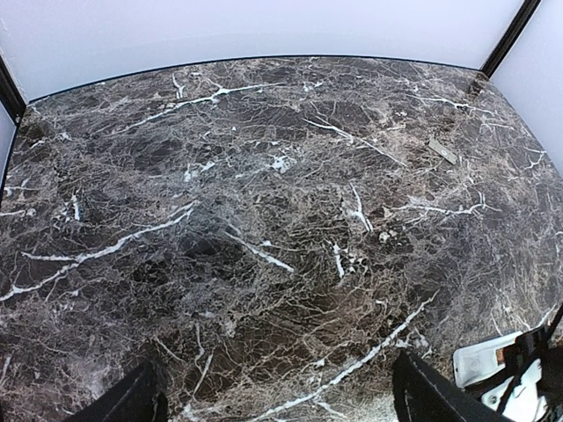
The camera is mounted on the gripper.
What is the depth value of the marble table near [264, 176], in inches? 14.6
is the spot at pixel [480, 353] closer than 20 in to the camera
(yes/no) Yes
closer one? the spot at pixel [283, 161] / the spot at pixel [226, 235] spot at pixel [226, 235]
the spot at pixel [193, 197] further from lens than the spot at pixel [433, 118]
(yes/no) No
Please tell me the depth of the spot at pixel [338, 243] as seen from the camera. [inches] 13.4
